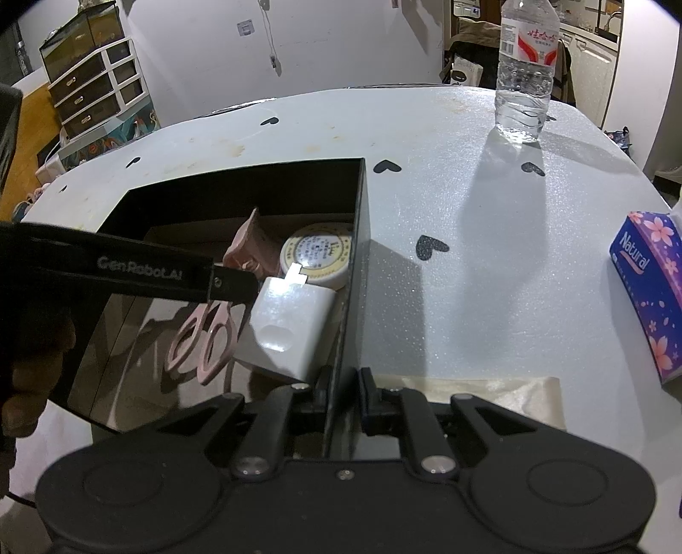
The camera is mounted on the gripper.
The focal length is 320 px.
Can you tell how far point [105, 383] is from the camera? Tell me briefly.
About 7.0in from the camera.

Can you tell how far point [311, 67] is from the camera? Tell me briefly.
About 34.7in from the camera.

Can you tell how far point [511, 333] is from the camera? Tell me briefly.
About 6.9in from the camera.

